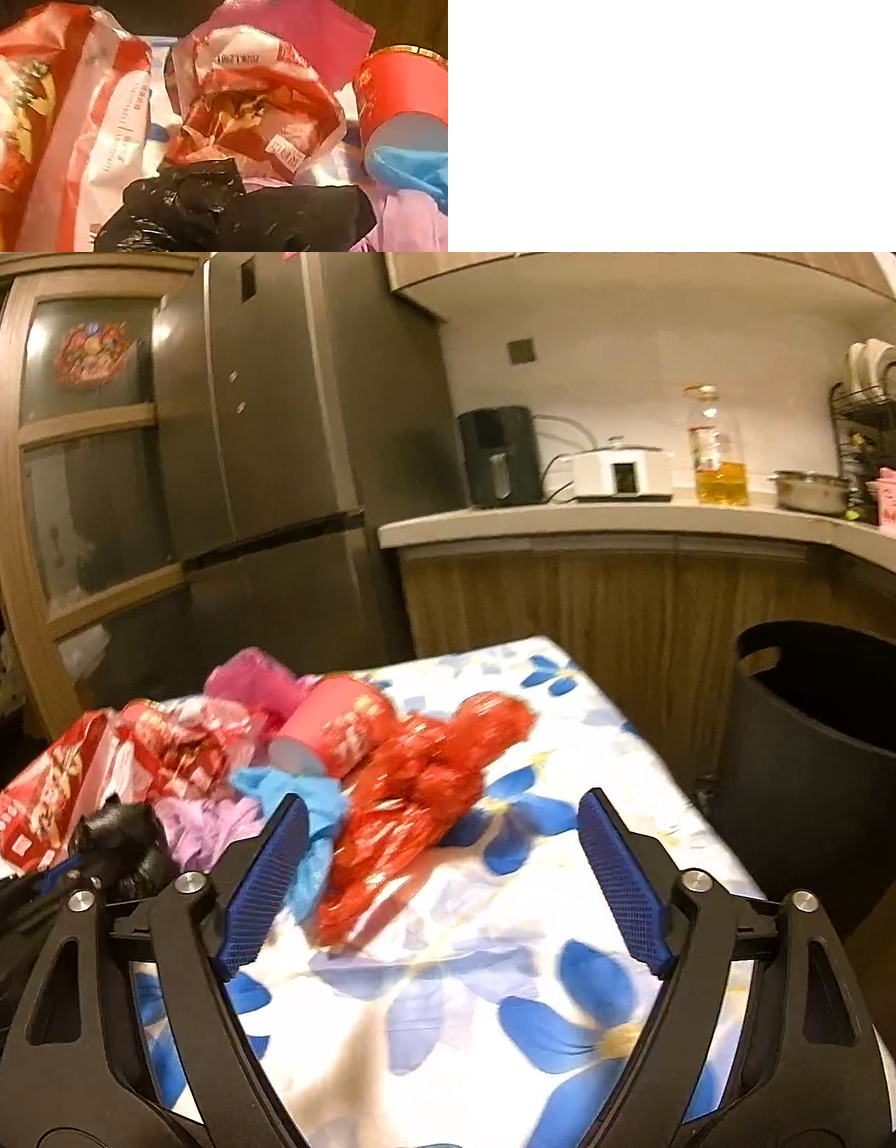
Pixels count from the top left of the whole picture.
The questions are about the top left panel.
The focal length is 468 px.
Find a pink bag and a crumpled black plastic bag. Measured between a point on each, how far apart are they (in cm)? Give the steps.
Pink bag: at (288, 20), depth ≈ 25.6 cm
Crumpled black plastic bag: at (220, 247), depth ≈ 10.6 cm
Difference in the image plane ≈ 10.5 cm
Depth difference = 25.6 - 10.6 = 15.0 cm
Straight-line distance = sqrt(difference in the image plane^2 + depth difference^2) = sqrt(10.5^2 + 15.0^2) = 18.3 cm
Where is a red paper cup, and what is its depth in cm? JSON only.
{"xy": [413, 96], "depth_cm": 22.8}
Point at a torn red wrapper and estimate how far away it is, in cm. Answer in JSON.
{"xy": [258, 118], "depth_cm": 21.2}
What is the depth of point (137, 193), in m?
0.13
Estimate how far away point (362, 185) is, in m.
0.25
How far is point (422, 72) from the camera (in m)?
0.25
